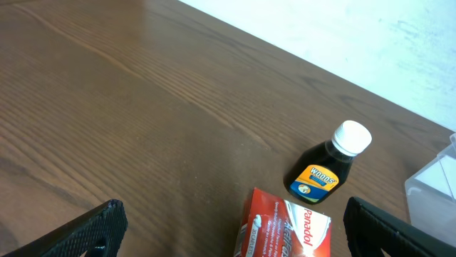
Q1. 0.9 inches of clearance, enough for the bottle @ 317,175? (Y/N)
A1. N

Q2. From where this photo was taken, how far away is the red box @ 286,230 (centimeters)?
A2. 21.4 centimeters

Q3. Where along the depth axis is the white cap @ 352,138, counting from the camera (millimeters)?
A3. 213 millimeters

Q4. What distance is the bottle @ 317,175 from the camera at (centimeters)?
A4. 24.7 centimeters

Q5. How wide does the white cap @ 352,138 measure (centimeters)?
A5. 3.1 centimeters

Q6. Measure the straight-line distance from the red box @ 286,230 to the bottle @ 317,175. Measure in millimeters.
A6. 70 millimeters

